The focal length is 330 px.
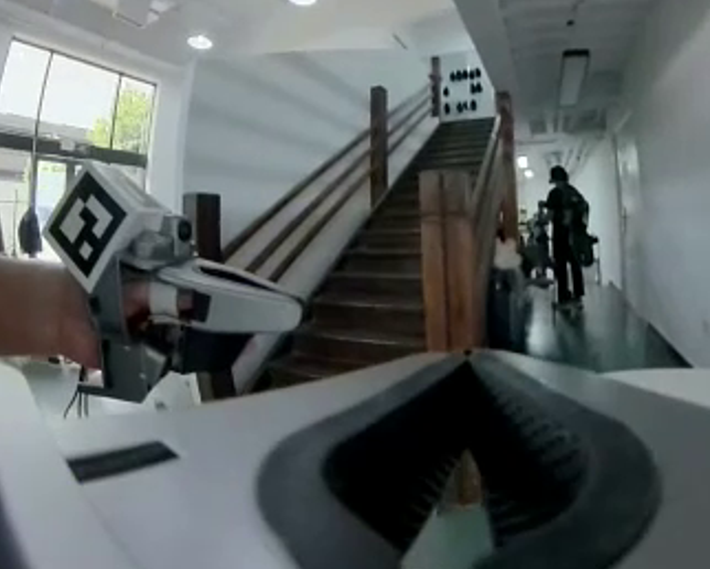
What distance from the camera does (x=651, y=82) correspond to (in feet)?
4.816

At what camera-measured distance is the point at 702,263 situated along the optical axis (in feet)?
4.000

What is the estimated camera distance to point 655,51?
125.5 centimetres

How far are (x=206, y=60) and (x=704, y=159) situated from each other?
2.929 m

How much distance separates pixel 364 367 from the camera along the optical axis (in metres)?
2.087

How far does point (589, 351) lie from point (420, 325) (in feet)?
4.825

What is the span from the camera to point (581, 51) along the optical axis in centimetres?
150.7

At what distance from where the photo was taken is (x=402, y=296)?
234.2 centimetres

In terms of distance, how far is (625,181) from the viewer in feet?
8.558

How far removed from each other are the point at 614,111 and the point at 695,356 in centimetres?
290.8

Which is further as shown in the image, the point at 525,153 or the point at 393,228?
the point at 525,153

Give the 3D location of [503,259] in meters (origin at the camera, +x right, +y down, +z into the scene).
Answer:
(1.134, -0.161, 2.409)

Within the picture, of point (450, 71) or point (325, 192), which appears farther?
point (450, 71)

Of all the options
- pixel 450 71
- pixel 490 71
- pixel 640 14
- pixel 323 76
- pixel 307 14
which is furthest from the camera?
pixel 450 71

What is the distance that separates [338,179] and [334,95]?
0.791m

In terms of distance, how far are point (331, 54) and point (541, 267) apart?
3079mm

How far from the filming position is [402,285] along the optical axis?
7.708 ft

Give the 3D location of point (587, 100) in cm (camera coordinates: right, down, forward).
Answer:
(236.9, -187.7, 250.0)

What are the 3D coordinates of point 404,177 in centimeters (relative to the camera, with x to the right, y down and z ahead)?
(52.2, -119.4, 362.1)

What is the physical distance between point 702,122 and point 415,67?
4284mm

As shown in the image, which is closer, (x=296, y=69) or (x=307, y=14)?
(x=296, y=69)

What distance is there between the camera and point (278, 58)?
2166mm

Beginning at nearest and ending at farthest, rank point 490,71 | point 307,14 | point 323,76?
point 490,71
point 323,76
point 307,14
